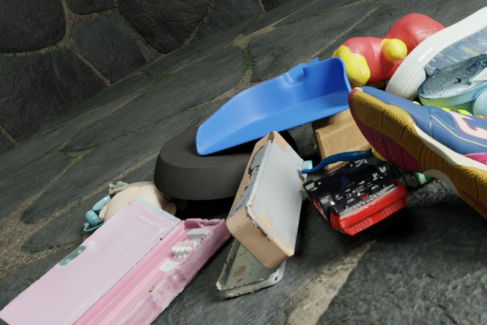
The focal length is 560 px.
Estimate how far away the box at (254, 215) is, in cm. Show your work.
Edge pixels: (274, 132), (248, 293)
Physical size: about 19.2 cm
Apparent size = sqrt((274 - 248)^2 + (293 - 132)^2) = 163 px
Distance = focal length * physical size / apparent size = 560 * 19.2 / 163 = 66.0 cm
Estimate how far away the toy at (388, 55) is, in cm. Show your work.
Edge pixels: (349, 81), (442, 24)
Physical size: about 18.2 cm
Apparent size = sqrt((442 - 349)^2 + (81 - 24)^2) = 109 px
Distance = focal length * physical size / apparent size = 560 * 18.2 / 109 = 93.5 cm
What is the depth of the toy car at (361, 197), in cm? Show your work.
Edge pixels: (319, 213), (395, 174)
Physical size: about 9.4 cm
Apparent size = sqrt((395 - 319)^2 + (213 - 174)^2) = 85 px
Distance = focal length * physical size / apparent size = 560 * 9.4 / 85 = 61.9 cm
